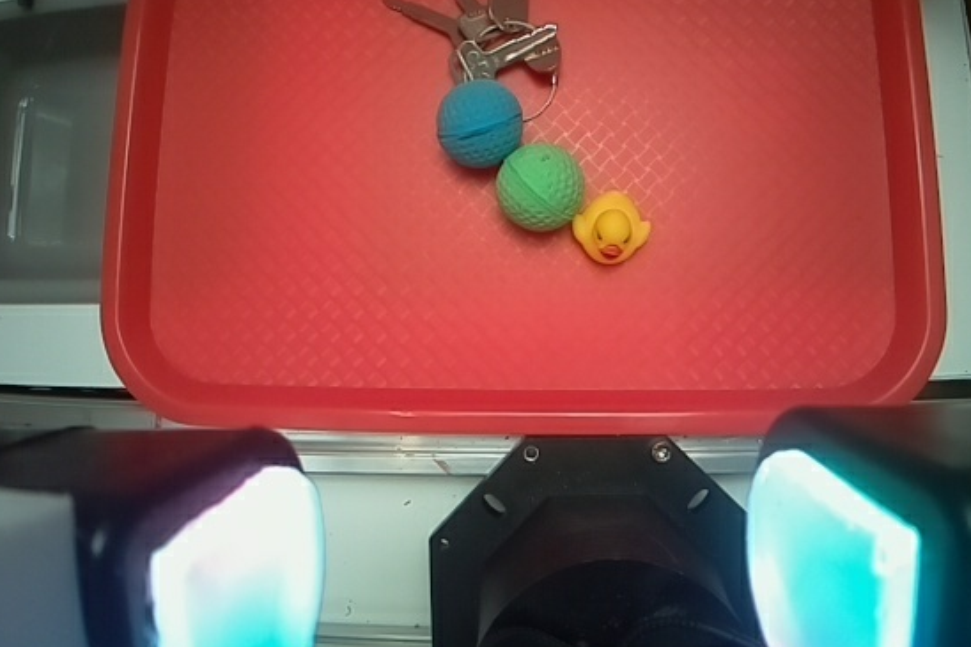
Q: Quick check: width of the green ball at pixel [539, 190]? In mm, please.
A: Approximately 39 mm.
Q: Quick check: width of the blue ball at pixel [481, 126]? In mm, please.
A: Approximately 37 mm.
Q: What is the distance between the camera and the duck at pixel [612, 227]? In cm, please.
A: Approximately 26.0 cm.
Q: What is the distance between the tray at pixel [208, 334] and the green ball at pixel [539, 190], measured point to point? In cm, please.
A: Approximately 18.0 cm.
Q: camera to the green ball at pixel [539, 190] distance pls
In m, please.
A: Approximately 0.256 m.
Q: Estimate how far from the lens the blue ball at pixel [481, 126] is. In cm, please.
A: Approximately 25.7 cm.
